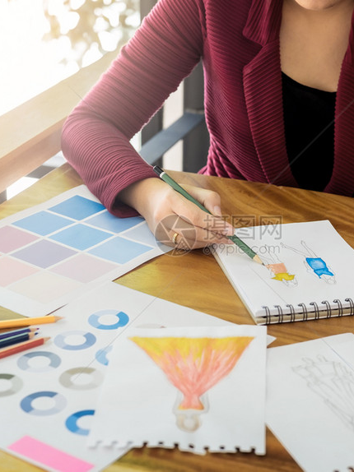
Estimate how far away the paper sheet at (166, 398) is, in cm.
58.7
